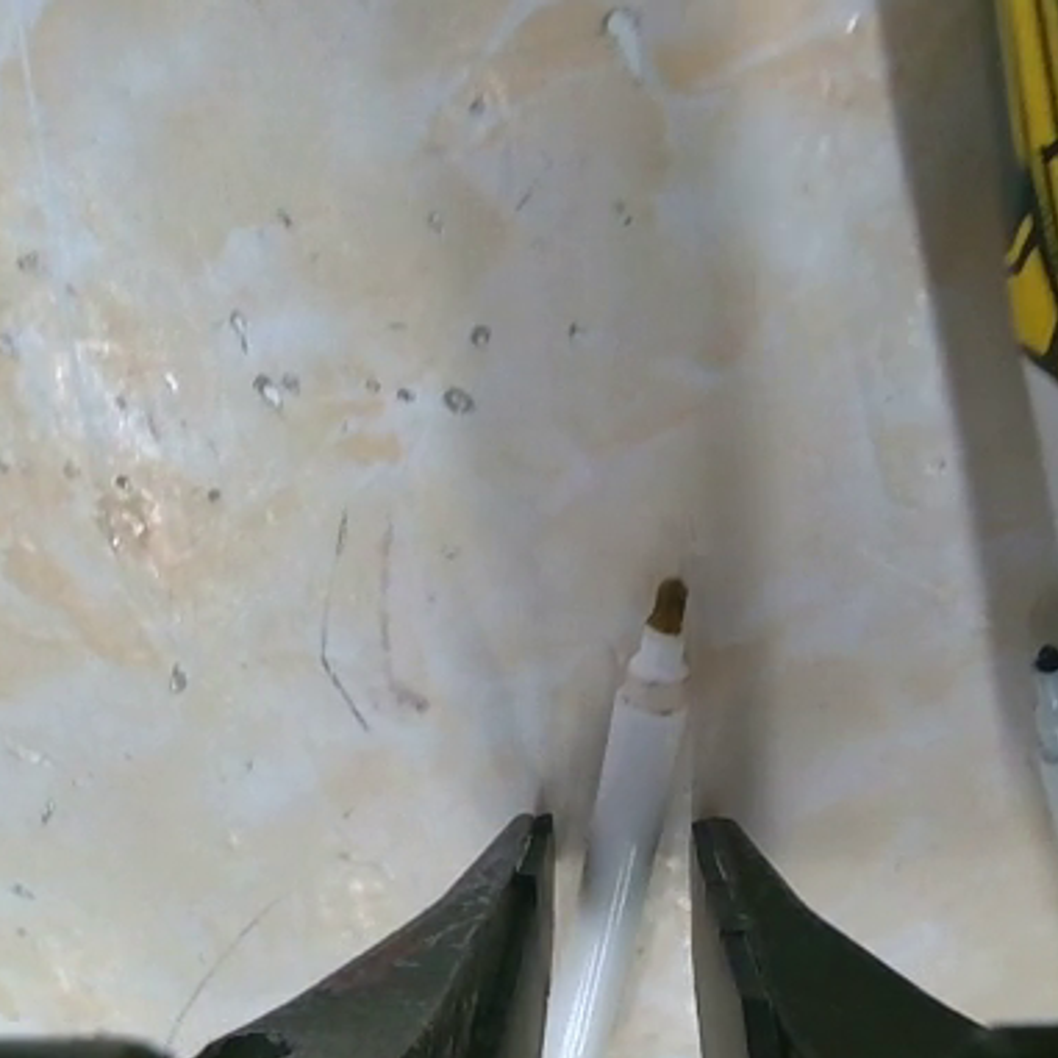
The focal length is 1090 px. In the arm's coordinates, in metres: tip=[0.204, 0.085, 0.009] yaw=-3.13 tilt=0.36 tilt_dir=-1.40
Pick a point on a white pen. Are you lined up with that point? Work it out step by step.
White pen: at (648, 709)
Going straight down, the gripper lands at: (625, 822)
Offset right in the image ≈ 0.003 m
Offset up in the image ≈ 0.020 m
Image right, in the arm's axes = (cos(yaw), sin(yaw)) = (cos(-3.13), sin(-3.13)) = (-1.000, -0.012)
Image up, in the arm's axes = (-sin(yaw), cos(yaw)) = (0.012, -1.000)
Move = offset right × image right + offset up × image up = 0.003 × (-1.000, -0.012) + 0.020 × (0.012, -1.000) = (-0.003, -0.020) m
New position = tip + move = (0.204, 0.085) + (-0.003, -0.020) = (0.201, 0.065) m
Length of the move = √((-0.003)² + (-0.020)²) = 0.02022 m
Lined up (within 0.02 m)? 0.02022 ≥ 0.02, so no
